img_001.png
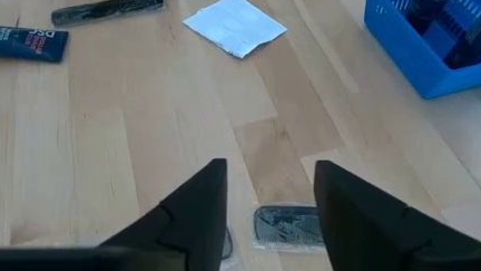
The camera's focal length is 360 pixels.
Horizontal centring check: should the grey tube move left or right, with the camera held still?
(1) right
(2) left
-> (1)
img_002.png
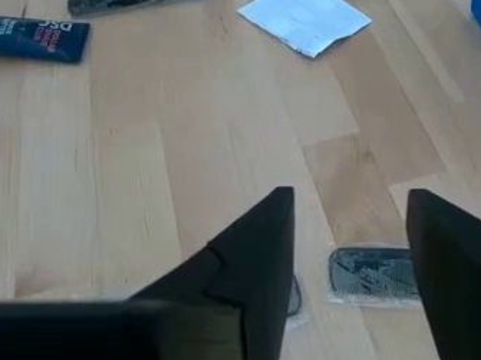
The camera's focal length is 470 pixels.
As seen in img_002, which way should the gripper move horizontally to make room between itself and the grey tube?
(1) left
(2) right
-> (2)
